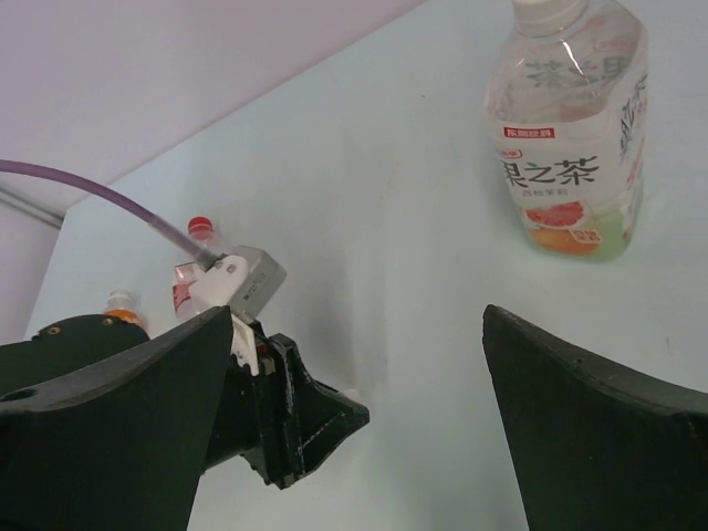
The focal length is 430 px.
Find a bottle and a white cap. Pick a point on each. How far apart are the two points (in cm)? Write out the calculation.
Bottle: pixel (566, 91), depth ≈ 20.9 cm
White cap: pixel (539, 17), depth ≈ 19.4 cm
Gap in the image plane ≈ 3.4 cm
Depth gap = 20.9 - 19.4 = 1.5 cm
Distance = √(gap in the image plane² + depth gap²) = √(3.4² + 1.5²) = 3.7 cm
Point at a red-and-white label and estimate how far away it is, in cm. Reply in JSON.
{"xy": [510, 132], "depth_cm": 23.2}
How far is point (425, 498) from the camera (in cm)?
33.6
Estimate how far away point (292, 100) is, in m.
0.65
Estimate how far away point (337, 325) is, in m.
0.44
